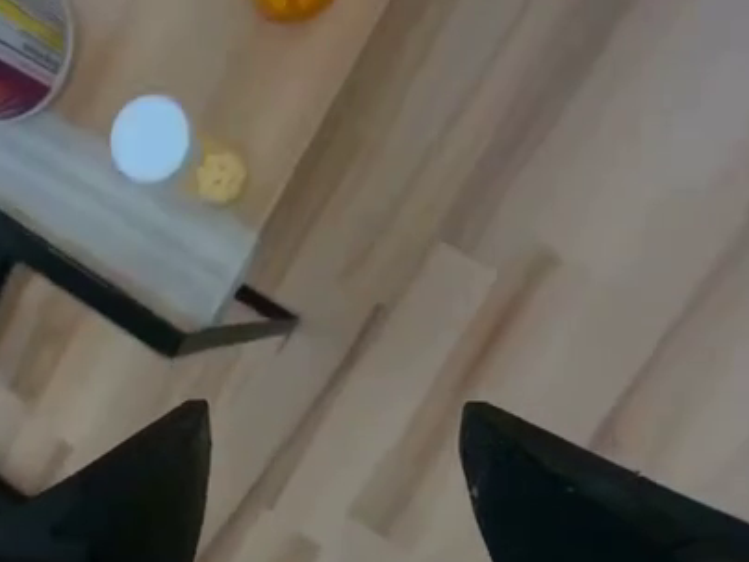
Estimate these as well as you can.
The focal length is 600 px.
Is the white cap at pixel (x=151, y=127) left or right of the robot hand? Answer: Left, no doubt.
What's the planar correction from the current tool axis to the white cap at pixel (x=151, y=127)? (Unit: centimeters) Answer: Move 5.1 centimeters left and 5.1 centimeters up.
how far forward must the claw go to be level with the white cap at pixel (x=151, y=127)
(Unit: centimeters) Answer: Roughly 8.9 centimeters ahead of the tips.
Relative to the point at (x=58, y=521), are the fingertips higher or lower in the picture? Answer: In the picture, the fingertips appear higher than the point at (x=58, y=521).
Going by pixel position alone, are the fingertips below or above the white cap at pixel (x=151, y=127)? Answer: In the camera image, the fingertips are below the white cap at pixel (x=151, y=127).
